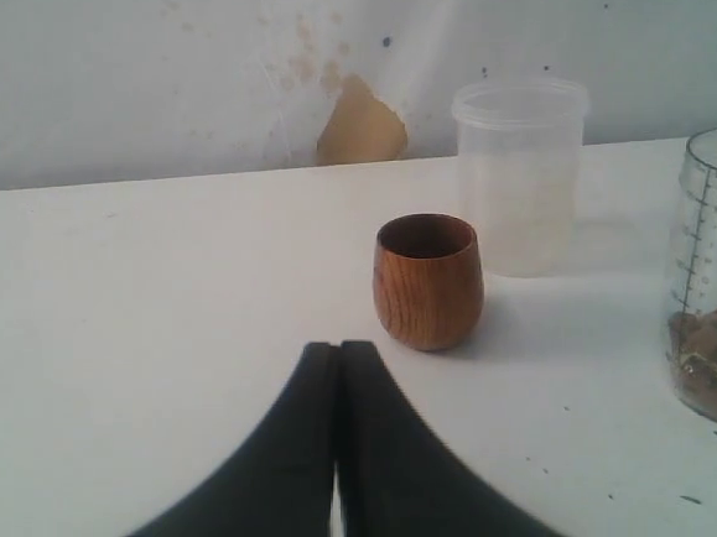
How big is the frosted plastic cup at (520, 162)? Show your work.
Real size ≈ 16.5 cm
Endpoints: (520, 81), (520, 276)
Size in pixels = 276 − 81 = 195 px
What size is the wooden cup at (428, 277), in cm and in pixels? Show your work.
Real size ≈ 9.7 cm
Endpoints: (428, 214), (428, 350)
Size in pixels = 350 − 214 = 136 px
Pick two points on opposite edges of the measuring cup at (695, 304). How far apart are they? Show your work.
Real size ≈ 15.5 cm
Endpoints: (695, 136), (695, 408)
Size in pixels = 408 − 136 = 272 px
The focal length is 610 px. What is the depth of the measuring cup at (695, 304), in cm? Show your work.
Depth = focal length × real size / size in pixels = 610 × 15.5 / 272 = 34.8 cm
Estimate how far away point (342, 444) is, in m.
0.099
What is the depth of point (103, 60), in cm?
74.2
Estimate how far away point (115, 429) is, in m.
0.380
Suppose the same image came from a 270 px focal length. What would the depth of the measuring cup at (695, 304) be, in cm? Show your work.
Depth = focal length × real size / size in pixels = 270 × 15.5 / 272 = 15.4 cm
